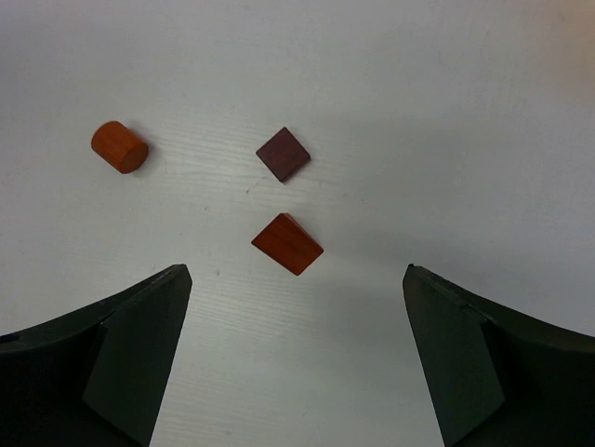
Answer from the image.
If I drag the round block seen at <114, 142> straight away from the reddish-brown wooden block seen at <284, 239>, which way does it move in the image, left or right?
Left
Would denying that the round block seen at <114, 142> is to the right of the reddish-brown wooden block seen at <284, 239> be a mistake?
No
